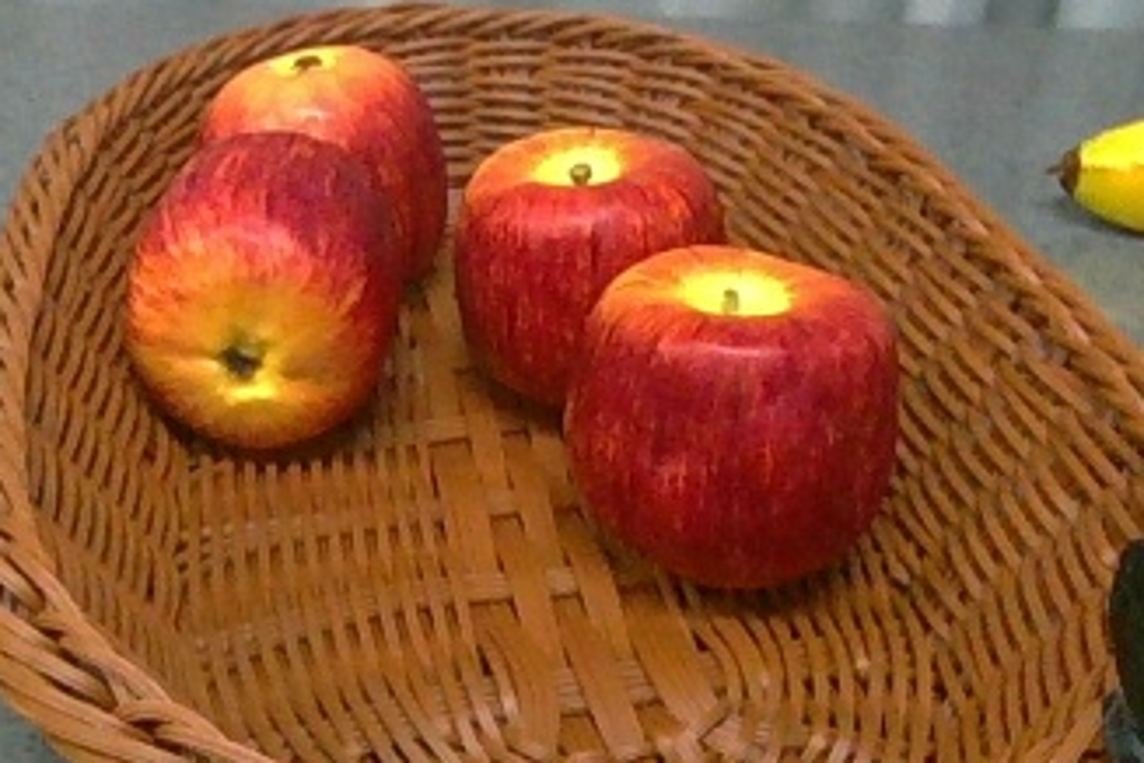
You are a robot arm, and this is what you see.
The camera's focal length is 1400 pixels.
1. which way must the red apple located at x=264, y=267 travel sideways to end up centred in the photo?
Right.
2. Is the 3 in finger gap too small to fit the red apple located at x=264, y=267? Answer yes or no.
No.
